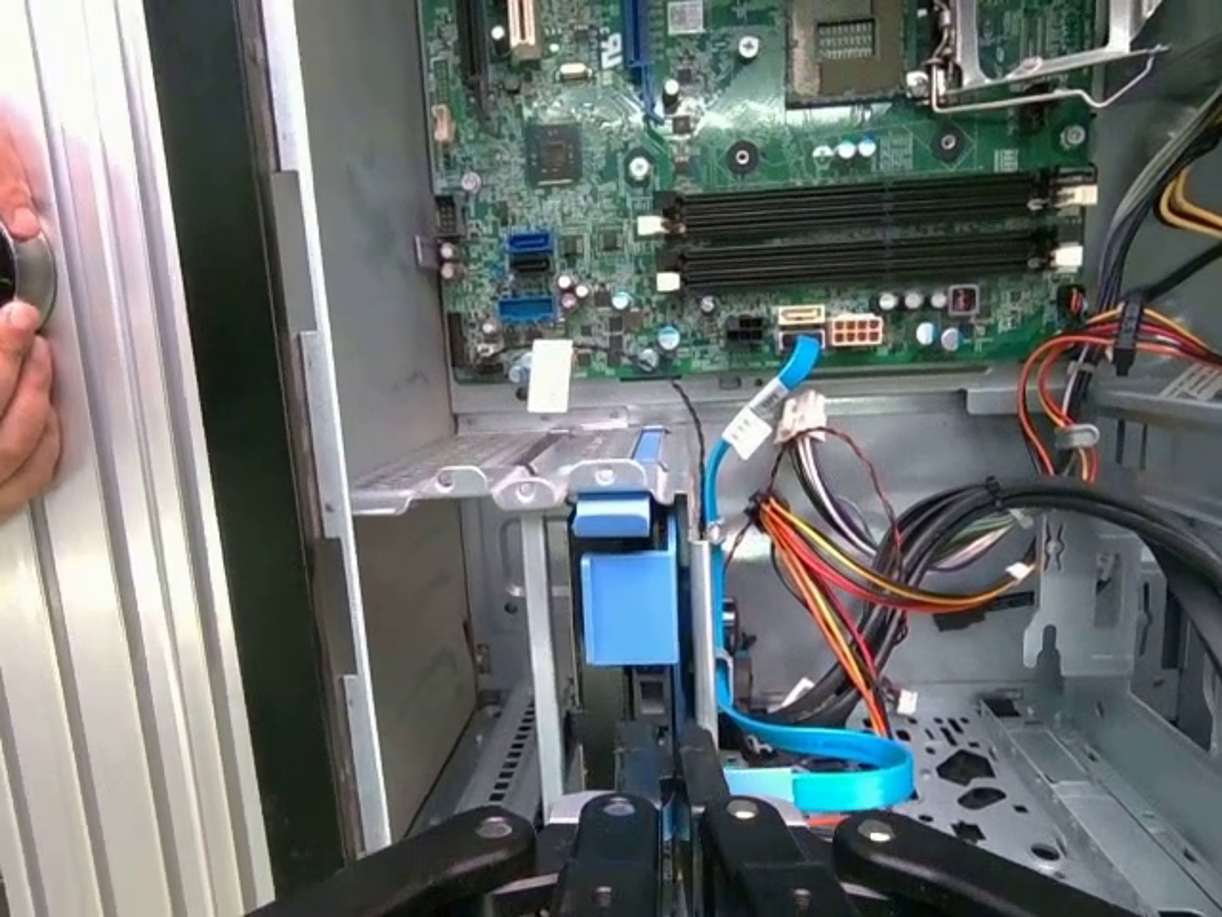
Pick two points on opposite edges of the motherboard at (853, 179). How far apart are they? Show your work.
Physical size ≈ 23.9 cm
Edges: (436, 192), (1090, 172)
Apparent size = sqrt((1090 - 436)^2 + (192 - 172)^2) = 654 px
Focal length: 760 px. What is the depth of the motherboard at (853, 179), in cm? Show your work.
Distance = focal length * physical size / apparent size = 760 * 23.9 / 654 = 27.8 cm
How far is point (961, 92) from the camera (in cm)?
26.9
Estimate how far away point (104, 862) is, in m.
0.384
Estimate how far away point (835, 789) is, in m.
0.163
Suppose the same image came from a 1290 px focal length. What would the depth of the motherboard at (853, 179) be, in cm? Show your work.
Distance = focal length * physical size / apparent size = 1290 * 23.9 / 654 = 47.1 cm
